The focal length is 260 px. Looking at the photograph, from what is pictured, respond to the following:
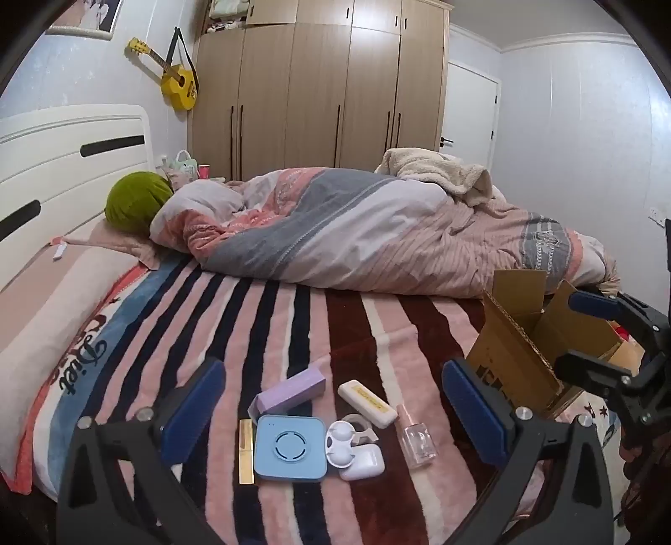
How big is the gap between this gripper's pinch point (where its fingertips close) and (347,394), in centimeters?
21.6

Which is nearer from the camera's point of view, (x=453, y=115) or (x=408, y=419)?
(x=408, y=419)

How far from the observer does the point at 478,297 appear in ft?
1.74

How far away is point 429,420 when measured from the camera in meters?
0.29

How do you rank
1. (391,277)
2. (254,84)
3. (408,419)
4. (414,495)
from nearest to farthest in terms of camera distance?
1. (414,495)
2. (408,419)
3. (391,277)
4. (254,84)

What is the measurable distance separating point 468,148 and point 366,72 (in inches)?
61.48

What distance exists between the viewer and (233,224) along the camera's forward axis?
2.194 feet

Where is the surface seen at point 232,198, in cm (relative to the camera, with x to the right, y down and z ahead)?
(-30.2, -25.2, 69.4)

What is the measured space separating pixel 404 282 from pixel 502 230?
0.46 meters

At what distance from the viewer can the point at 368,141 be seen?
1.85 m

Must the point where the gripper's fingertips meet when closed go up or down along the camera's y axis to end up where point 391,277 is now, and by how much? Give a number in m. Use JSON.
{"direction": "up", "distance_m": 0.048}

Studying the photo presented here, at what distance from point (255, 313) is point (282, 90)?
192.9cm

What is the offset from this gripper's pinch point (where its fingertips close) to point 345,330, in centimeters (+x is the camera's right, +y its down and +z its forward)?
(1.9, 4.7, 31.3)

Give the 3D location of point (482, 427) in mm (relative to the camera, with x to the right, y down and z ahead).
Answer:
(53, 52, 70)

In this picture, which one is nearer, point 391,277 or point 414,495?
point 414,495

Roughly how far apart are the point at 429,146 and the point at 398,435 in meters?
2.24

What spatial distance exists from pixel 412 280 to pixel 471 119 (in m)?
2.88

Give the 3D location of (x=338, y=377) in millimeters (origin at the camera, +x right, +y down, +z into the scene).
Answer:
(5, 135, 355)

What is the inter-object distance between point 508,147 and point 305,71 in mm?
2245

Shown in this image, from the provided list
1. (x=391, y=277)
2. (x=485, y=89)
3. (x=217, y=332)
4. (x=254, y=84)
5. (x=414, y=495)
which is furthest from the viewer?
(x=485, y=89)

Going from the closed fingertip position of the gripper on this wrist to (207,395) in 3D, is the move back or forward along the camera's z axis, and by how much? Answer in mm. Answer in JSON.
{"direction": "back", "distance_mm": 40}

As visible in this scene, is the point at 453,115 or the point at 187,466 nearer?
the point at 187,466

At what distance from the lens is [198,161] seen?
5.875ft

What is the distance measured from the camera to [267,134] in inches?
69.13

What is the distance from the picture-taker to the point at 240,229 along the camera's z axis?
65.1cm

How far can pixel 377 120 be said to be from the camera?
5.763 ft

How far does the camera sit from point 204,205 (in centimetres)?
58.8
